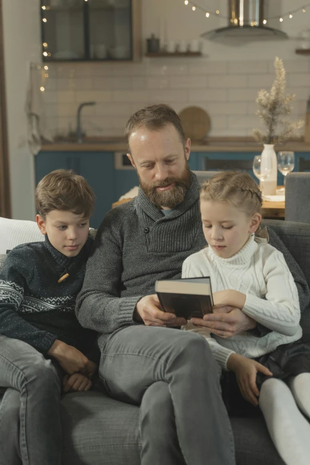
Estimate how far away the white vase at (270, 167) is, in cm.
316.6
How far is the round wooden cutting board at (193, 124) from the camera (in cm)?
541.0
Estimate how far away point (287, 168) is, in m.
3.21
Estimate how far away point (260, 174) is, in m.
3.15
